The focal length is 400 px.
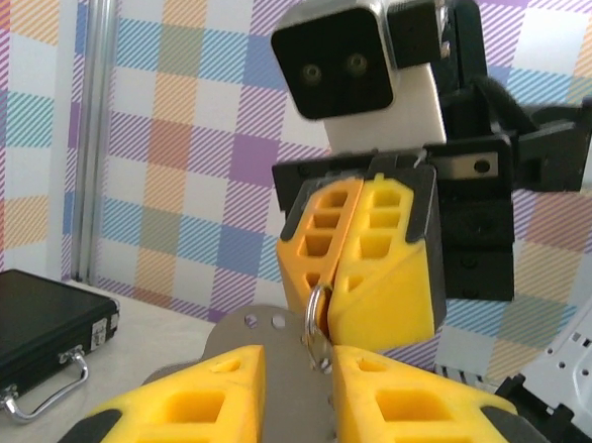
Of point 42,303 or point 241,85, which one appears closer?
point 42,303

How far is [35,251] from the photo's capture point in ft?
2.407

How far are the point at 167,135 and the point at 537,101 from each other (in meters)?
0.650

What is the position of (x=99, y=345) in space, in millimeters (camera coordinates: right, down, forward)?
(-279, 176, 561)

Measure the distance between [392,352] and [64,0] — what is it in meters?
0.855

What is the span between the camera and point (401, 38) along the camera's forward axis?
0.140 meters

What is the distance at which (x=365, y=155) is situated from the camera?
16.7 centimetres

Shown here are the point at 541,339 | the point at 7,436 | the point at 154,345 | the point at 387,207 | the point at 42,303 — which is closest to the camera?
the point at 387,207

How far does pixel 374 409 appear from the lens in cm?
6.5

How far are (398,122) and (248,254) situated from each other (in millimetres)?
628

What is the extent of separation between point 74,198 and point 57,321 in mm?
369

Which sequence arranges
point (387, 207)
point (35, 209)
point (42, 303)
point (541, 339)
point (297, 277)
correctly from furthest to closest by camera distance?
point (35, 209), point (541, 339), point (42, 303), point (387, 207), point (297, 277)

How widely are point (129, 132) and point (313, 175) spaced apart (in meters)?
0.715

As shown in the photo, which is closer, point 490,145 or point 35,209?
point 490,145

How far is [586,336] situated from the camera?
36.3 cm

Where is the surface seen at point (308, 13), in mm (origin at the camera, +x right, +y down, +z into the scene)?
(5, -76, 143)

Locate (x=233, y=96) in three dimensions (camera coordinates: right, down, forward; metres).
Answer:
(-0.114, -0.231, 0.727)

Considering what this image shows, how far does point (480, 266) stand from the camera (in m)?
0.164

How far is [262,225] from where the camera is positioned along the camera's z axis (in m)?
0.753

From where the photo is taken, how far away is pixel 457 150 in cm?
15.9

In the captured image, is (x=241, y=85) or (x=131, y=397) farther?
(x=241, y=85)

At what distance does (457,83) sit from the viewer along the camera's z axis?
223mm

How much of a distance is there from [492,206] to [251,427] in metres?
0.132
